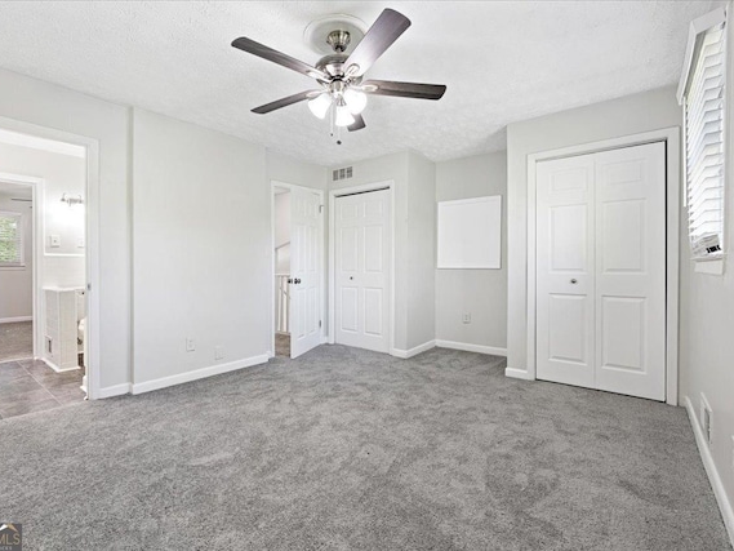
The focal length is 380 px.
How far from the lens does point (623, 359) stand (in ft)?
10.6

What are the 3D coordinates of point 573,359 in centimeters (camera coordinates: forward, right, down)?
(346, 184, 75)

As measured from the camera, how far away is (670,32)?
229cm

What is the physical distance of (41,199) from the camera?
167 inches

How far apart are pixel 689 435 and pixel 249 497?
8.85ft

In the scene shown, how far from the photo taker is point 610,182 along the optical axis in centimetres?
326

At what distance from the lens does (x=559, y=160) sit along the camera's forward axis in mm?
3484

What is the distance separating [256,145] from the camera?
4113 millimetres

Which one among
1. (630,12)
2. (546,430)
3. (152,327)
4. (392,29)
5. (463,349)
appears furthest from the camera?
(463,349)

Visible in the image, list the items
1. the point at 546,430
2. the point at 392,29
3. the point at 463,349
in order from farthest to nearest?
1. the point at 463,349
2. the point at 546,430
3. the point at 392,29

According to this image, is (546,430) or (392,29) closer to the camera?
(392,29)

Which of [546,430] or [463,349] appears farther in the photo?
[463,349]

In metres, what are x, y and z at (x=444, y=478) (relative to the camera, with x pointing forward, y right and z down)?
(1.96, 0.39, 1.04)

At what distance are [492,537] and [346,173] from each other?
430 centimetres

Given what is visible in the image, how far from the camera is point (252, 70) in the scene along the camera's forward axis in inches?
101

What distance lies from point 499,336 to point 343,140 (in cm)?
294

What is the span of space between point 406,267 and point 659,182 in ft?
8.02

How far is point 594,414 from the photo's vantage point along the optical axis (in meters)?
2.82

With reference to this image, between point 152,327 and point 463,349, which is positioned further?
point 463,349

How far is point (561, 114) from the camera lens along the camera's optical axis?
11.3ft

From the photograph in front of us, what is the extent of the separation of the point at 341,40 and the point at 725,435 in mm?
2739

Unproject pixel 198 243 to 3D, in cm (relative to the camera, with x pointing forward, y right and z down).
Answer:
(360, -164, -31)

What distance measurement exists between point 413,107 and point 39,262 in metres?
4.44
